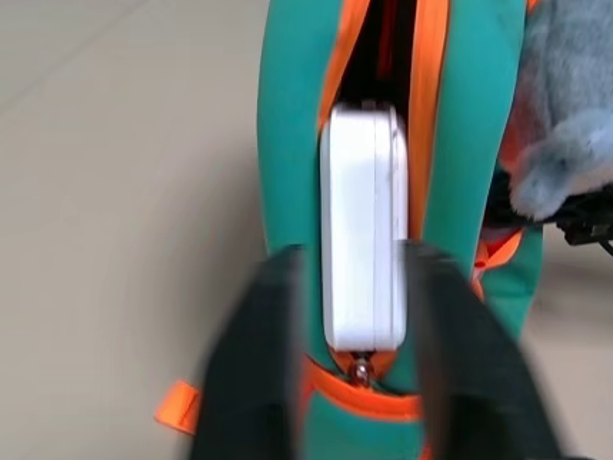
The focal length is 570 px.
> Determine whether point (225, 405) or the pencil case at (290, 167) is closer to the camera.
point (225, 405)
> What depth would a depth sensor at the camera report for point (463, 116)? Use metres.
about 0.177 metres
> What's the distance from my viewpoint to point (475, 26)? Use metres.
about 0.177 metres
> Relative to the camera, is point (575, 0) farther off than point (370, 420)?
no
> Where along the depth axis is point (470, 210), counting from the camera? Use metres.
about 0.189 metres
